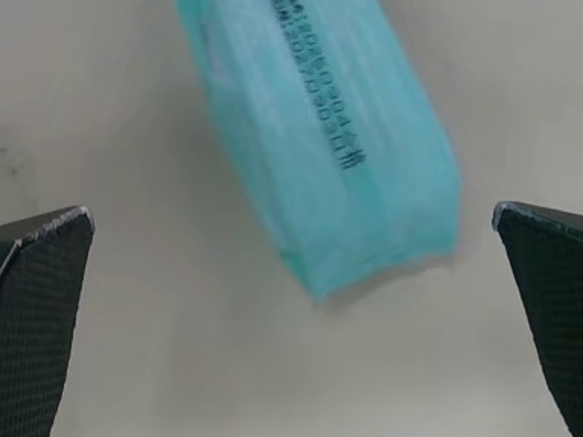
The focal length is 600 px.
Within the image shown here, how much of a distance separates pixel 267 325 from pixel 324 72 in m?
0.060

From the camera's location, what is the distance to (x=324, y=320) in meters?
0.144

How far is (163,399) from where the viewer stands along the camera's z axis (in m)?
0.130

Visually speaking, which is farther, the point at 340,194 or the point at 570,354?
the point at 340,194

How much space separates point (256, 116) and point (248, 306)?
4.5 centimetres

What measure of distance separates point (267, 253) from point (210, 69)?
4.7 centimetres

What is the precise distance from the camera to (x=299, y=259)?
131mm

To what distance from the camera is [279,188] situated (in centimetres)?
12.7

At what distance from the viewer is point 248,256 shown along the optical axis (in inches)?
5.71

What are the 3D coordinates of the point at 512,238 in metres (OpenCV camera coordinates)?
(0.036, 0.003, 0.101)

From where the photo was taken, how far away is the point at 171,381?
0.433ft

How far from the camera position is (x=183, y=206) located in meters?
0.145

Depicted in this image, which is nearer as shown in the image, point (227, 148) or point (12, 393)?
point (12, 393)

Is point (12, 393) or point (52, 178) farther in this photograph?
point (52, 178)

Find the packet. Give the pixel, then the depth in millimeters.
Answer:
(329, 104), 133 millimeters

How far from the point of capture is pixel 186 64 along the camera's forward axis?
0.155 m

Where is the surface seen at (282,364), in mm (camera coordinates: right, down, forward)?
(-3, 34, 139)

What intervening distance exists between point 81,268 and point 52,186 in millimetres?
58
